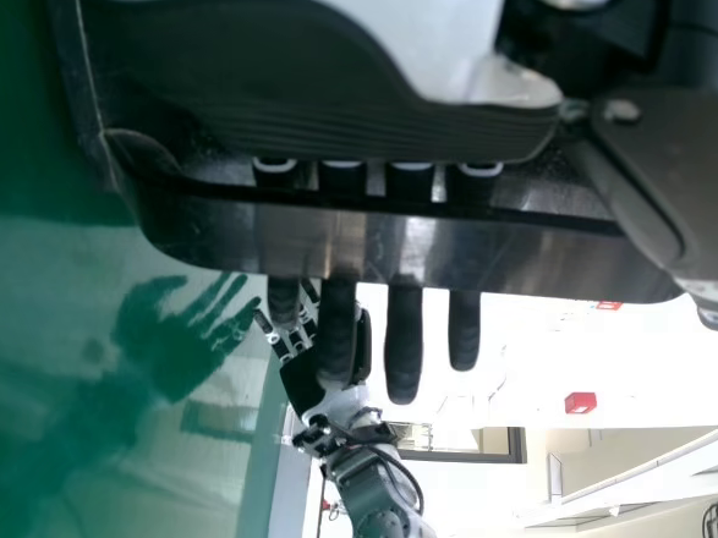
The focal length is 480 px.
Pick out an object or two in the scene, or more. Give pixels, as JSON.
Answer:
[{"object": "shiny handle", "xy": [529, 256]}]

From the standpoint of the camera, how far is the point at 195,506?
305 millimetres

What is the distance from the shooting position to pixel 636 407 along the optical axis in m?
1.176

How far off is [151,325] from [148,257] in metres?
0.036

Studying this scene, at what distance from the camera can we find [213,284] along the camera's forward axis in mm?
311

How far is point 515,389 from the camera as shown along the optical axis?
45.78 inches

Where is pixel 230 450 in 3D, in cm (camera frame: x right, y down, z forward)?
(-11.1, 15.7, 38.8)

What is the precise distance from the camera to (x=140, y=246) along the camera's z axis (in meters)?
0.214

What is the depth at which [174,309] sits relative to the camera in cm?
25.9

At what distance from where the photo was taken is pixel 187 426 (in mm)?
291

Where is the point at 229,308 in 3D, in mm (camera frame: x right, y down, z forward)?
(-98, 30, 354)

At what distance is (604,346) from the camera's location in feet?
3.324

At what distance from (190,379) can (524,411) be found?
44.68 inches
